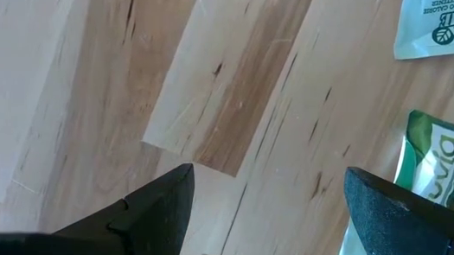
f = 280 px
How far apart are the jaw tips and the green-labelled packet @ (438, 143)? 3 inches.
